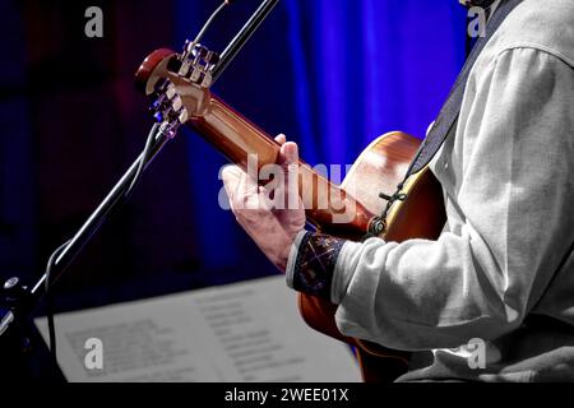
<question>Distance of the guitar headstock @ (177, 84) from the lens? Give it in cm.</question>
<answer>199.6 cm.</answer>
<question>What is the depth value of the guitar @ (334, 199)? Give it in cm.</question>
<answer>218.4 cm.</answer>
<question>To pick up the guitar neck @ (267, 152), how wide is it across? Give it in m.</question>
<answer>0.051 m.</answer>
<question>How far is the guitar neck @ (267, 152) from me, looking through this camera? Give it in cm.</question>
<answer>209.8 cm.</answer>
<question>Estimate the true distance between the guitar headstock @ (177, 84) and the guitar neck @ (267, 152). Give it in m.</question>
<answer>0.190 m.</answer>
